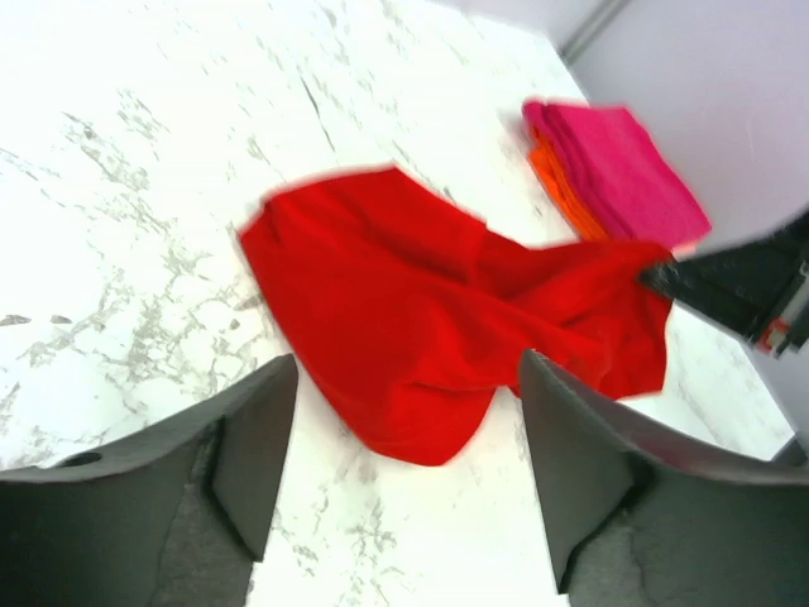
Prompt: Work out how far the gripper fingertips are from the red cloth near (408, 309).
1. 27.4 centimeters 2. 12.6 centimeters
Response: 2

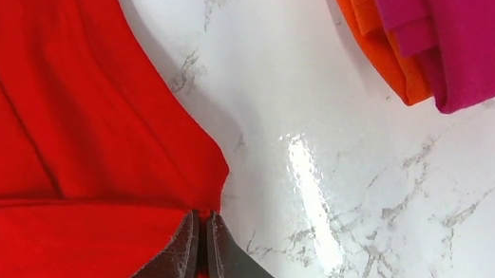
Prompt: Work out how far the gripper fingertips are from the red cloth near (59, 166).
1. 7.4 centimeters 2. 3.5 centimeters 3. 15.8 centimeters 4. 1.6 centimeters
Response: 1

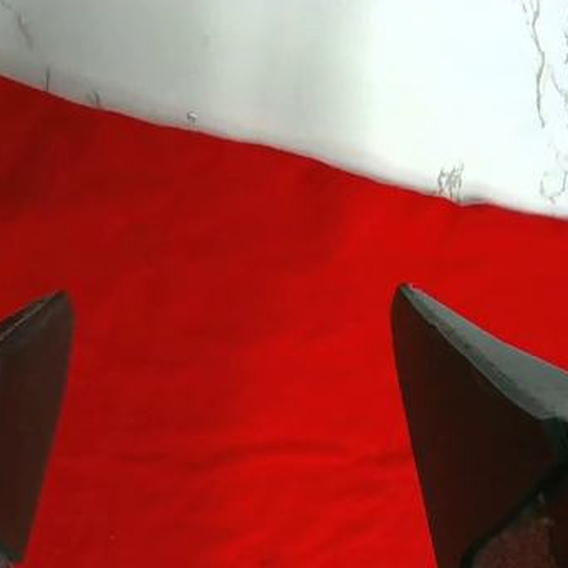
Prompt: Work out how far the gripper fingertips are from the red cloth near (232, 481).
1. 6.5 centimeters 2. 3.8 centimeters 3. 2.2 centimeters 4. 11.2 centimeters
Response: 4

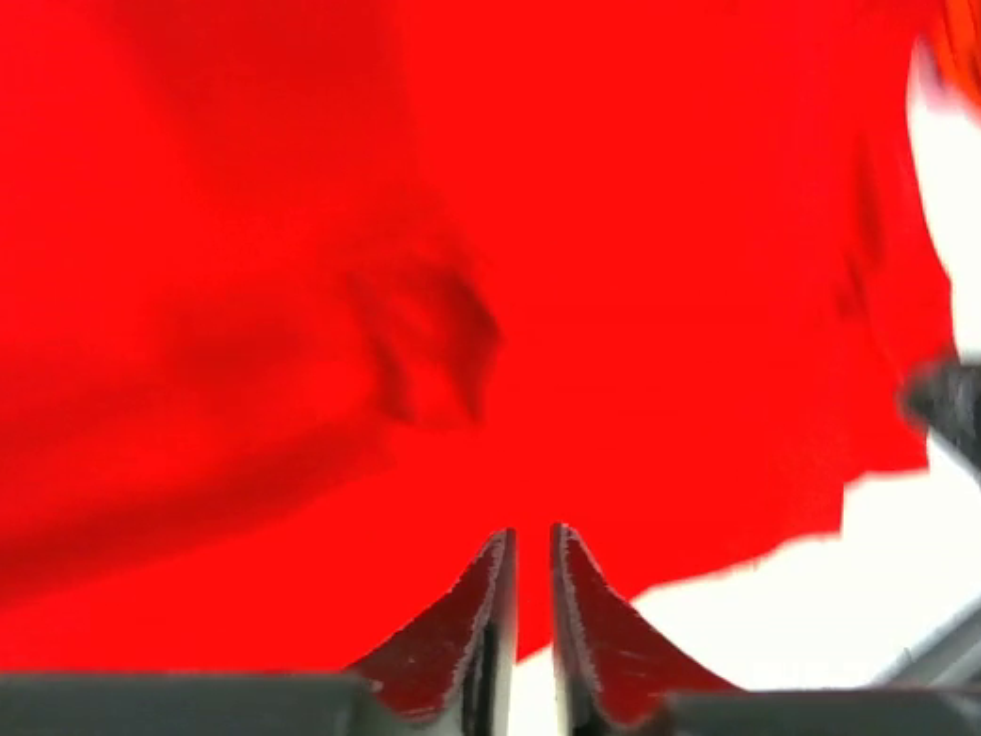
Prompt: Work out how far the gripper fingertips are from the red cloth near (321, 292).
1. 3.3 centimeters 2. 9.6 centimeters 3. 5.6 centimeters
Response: 2

